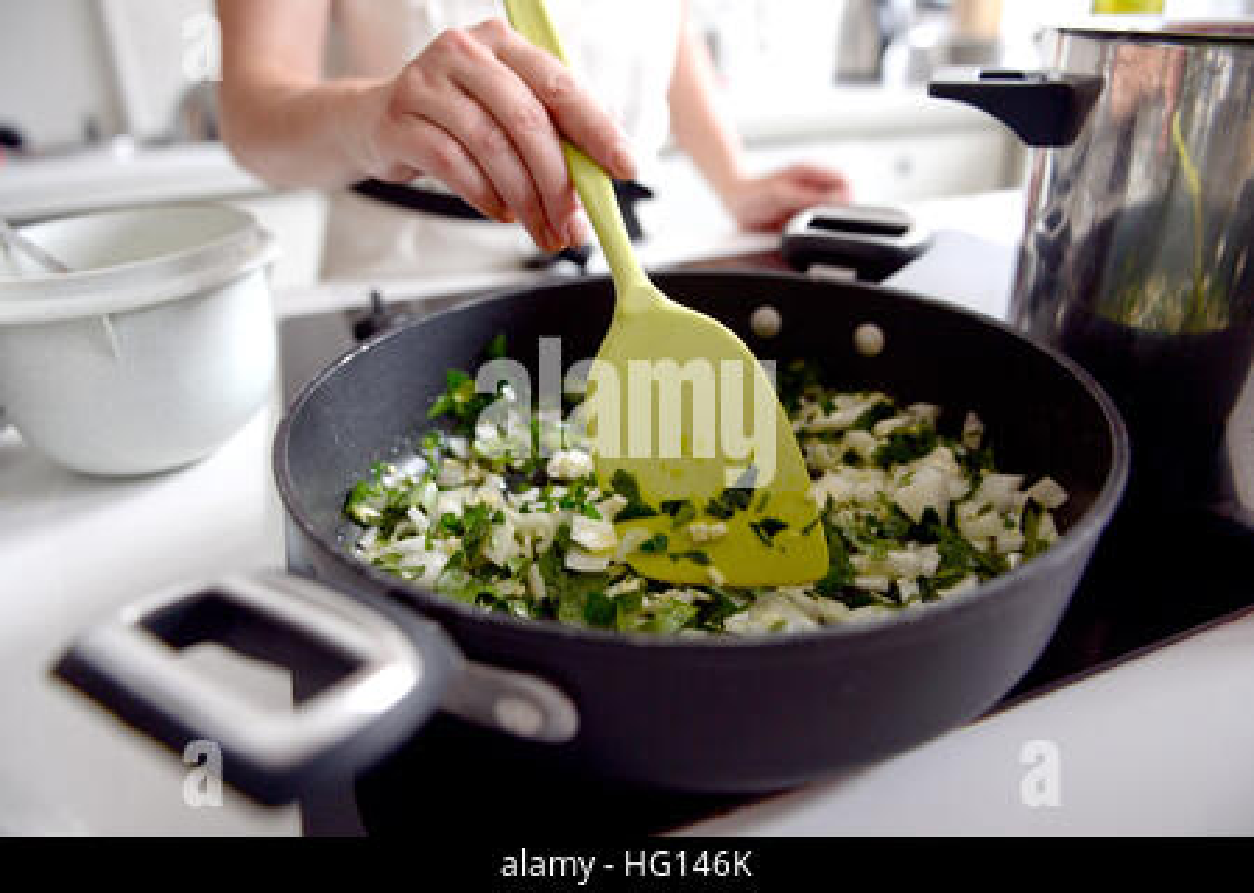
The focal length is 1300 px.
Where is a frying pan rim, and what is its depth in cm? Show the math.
Location: (766, 640)
Edges: (289, 506), (1118, 498)
Size in the image = sqrt((1118 - 289)^2 + (506 - 498)^2) = 829 px
True size: about 25.4 cm
Distance = focal length * true size / size in the image = 1300 * 25.4 / 829 = 39.8 cm
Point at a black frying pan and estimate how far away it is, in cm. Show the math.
Location: (596, 668)
Edges: (60, 668), (1124, 475)
Size in the image = sqrt((1124 - 60)^2 + (668 - 475)^2) = 1081 px
True size: about 33.6 cm
Distance = focal length * true size / size in the image = 1300 * 33.6 / 1081 = 40.4 cm
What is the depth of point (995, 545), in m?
0.578
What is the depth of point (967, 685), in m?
0.417
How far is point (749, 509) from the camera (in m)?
0.576
